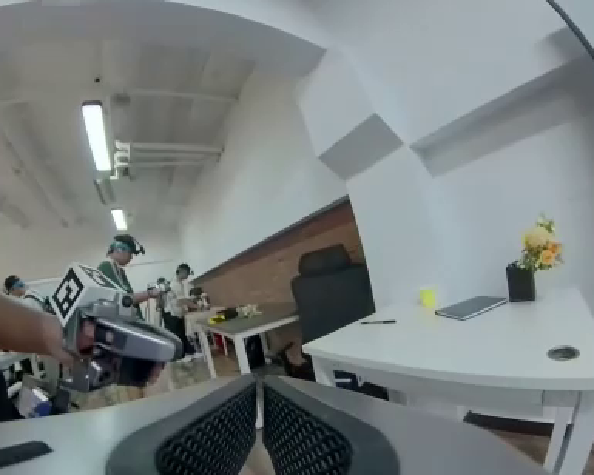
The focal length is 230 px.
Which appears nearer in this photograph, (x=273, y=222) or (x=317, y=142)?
(x=317, y=142)

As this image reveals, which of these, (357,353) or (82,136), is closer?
(357,353)

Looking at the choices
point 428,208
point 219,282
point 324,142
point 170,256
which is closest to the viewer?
point 428,208

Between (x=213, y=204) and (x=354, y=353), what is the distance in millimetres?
2983

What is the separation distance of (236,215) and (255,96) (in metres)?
1.285

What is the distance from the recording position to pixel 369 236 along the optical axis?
4.073 ft

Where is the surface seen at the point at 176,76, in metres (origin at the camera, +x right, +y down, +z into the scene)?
(-1.134, -1.661, 1.900)

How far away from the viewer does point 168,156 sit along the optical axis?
8.281ft

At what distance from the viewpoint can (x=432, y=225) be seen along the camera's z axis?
3.187ft

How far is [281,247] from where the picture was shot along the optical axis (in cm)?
222.3

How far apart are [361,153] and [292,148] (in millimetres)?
751

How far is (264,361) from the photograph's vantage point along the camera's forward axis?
8.167 ft

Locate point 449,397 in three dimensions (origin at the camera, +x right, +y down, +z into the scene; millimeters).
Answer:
(333, 319, 384)

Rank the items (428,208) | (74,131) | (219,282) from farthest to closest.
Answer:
(219,282) → (74,131) → (428,208)

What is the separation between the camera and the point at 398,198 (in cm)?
109.0

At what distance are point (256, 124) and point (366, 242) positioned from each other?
5.221 feet

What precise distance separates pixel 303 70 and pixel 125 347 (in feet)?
4.971

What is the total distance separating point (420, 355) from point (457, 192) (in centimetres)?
86.0

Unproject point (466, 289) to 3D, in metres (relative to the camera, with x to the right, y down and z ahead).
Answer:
(0.831, 0.230, 1.009)

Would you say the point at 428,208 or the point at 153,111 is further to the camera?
the point at 153,111

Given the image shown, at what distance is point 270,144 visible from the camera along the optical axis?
1977 mm

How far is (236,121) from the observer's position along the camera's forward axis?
2.404 metres

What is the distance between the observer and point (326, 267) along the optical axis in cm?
150.1
